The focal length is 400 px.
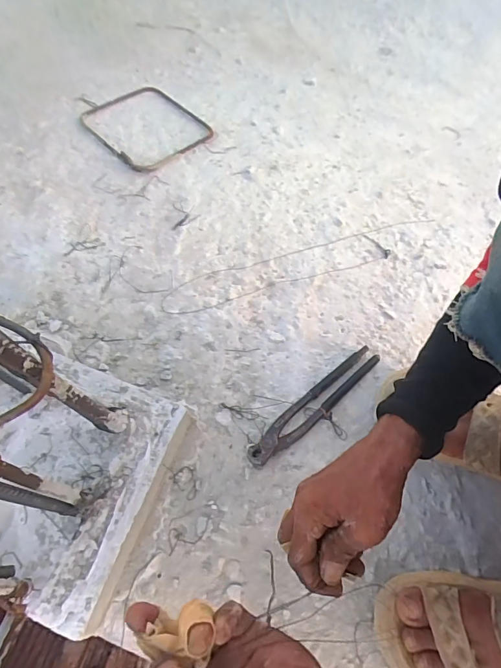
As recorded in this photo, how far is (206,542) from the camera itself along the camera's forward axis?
1.471ft

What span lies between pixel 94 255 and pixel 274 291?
0.986 feet

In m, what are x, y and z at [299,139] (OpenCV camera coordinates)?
(0.096, -0.380, 0.773)

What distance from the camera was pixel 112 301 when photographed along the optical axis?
60.2 centimetres

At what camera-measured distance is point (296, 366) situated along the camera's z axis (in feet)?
1.813

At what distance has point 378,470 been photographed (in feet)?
1.046

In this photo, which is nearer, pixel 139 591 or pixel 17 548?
pixel 17 548

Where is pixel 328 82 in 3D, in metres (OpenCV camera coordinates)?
(0.169, -0.544, 0.855)

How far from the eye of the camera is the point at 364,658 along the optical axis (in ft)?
1.347

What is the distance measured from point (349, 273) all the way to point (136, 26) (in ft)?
2.999

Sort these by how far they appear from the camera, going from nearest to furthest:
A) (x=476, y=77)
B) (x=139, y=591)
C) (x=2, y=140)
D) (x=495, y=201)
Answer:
(x=139, y=591)
(x=495, y=201)
(x=2, y=140)
(x=476, y=77)

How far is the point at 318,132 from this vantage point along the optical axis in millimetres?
783

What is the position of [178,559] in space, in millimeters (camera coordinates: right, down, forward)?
(-81, 253, 444)

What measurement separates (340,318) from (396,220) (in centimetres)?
22.3

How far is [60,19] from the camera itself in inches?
39.86

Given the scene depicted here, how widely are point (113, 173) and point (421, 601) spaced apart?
78.5 cm

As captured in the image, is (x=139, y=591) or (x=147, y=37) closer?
(x=139, y=591)

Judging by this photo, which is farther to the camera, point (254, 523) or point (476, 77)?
point (476, 77)

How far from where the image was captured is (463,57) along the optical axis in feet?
2.938

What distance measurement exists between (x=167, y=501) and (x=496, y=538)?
1.279 feet

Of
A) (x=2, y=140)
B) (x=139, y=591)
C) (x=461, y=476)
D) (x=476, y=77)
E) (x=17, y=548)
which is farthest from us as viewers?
(x=476, y=77)

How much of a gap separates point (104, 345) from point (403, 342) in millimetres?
431

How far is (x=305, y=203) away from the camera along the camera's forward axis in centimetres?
69.6
